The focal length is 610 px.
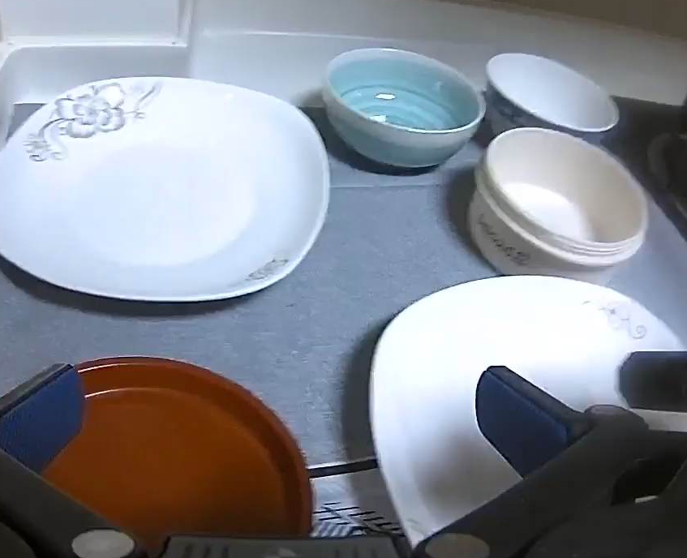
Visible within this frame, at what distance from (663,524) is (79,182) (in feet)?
1.259

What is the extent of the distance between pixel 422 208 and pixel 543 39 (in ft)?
1.169

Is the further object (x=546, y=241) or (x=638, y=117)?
(x=638, y=117)

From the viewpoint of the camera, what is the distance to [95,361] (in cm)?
27.3

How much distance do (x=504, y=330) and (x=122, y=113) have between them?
0.990 ft

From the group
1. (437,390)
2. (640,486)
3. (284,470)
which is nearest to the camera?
(640,486)

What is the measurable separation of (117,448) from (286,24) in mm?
465

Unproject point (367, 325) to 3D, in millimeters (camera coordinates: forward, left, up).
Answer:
(341, -13, -26)

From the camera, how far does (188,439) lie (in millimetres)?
271

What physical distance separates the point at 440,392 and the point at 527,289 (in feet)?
0.286

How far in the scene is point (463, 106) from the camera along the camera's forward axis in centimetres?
45.5

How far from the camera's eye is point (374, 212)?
0.406 meters

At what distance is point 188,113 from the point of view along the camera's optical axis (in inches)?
16.62

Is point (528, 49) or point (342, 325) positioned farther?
point (528, 49)

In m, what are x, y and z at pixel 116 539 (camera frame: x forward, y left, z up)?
(0.062, 0.025, -0.031)

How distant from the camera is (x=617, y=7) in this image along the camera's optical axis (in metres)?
0.636

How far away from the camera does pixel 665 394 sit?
0.170 meters

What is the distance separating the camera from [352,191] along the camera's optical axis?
16.43 inches

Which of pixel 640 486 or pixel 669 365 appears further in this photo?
pixel 669 365

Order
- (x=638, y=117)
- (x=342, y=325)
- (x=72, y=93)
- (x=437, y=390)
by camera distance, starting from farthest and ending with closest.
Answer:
(x=638, y=117) → (x=72, y=93) → (x=342, y=325) → (x=437, y=390)

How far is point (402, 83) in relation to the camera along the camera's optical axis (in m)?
0.471

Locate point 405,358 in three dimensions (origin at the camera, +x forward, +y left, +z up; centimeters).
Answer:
(29.6, -3.0, -3.9)

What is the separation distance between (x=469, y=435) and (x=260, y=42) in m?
0.435
